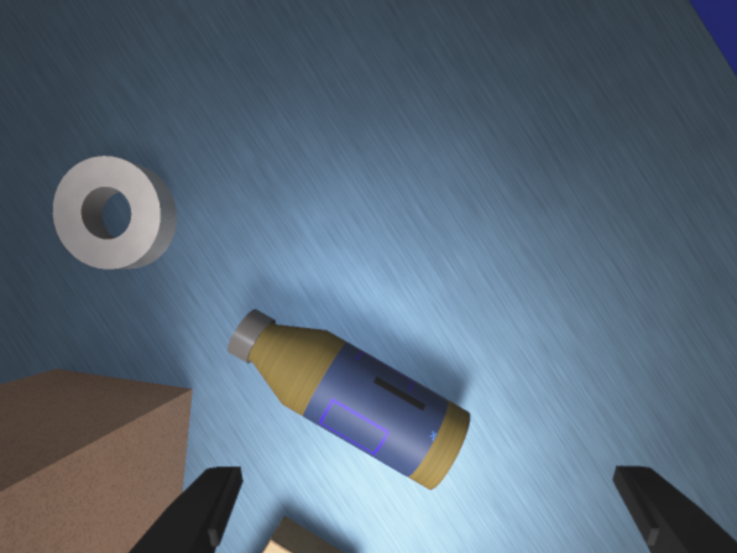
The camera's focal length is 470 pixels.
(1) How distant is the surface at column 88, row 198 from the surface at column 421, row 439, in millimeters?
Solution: 247
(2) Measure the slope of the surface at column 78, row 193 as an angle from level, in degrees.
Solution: 1
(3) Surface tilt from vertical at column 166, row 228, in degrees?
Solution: 0
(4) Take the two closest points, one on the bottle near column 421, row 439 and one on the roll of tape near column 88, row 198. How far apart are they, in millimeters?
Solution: 76
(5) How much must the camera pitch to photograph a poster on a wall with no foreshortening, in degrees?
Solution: 83
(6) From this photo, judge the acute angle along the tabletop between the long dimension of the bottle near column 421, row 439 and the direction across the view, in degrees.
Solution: 29
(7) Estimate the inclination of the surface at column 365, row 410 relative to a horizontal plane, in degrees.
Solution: 9
